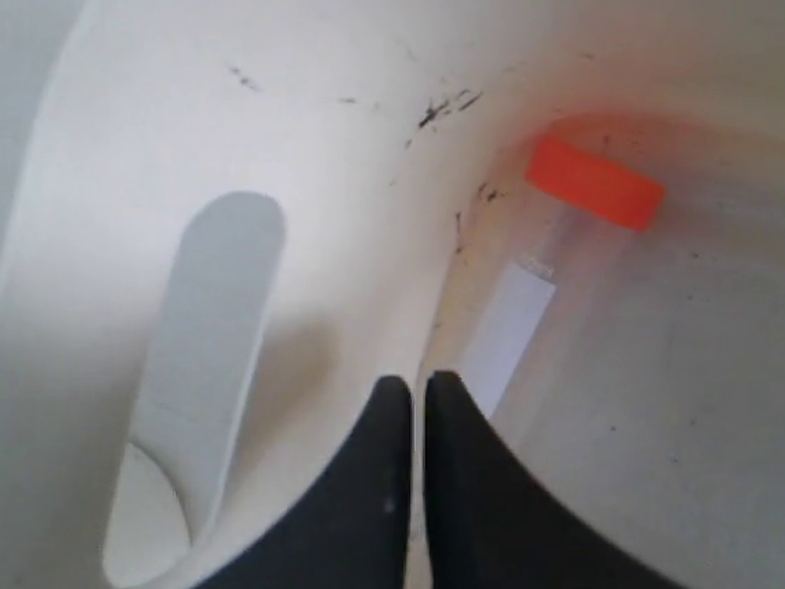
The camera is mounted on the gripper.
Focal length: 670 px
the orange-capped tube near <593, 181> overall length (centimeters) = 3.7
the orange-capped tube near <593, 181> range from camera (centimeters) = 17.4
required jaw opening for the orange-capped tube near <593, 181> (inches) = 0.6
